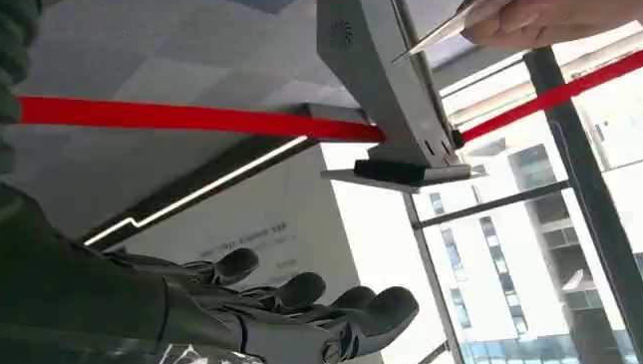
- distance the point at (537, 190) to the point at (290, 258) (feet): 5.9
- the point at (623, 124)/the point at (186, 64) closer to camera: point at (186, 64)
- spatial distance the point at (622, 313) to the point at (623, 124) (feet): 3.9
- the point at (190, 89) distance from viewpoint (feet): 8.0
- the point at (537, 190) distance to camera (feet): 10.1
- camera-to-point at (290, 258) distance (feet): 10.2
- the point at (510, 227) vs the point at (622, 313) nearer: point at (622, 313)
